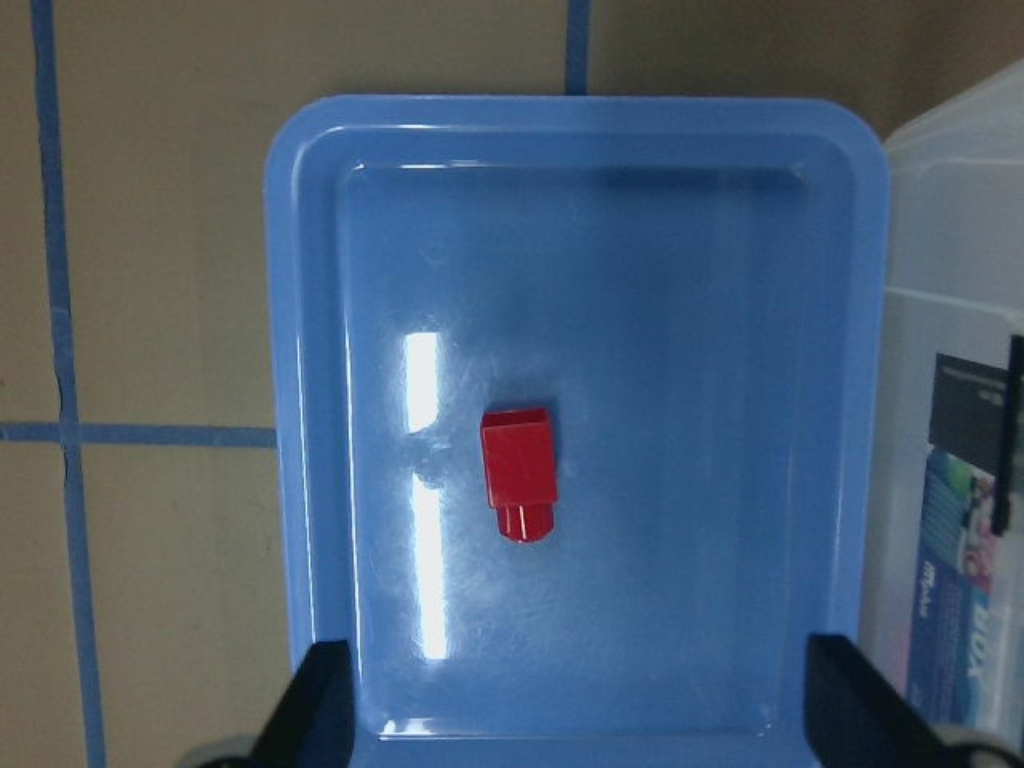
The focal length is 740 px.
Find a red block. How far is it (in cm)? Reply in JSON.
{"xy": [519, 474], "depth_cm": 31.5}
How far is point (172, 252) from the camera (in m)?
0.323
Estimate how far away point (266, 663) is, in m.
0.357
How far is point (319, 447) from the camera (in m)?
0.320
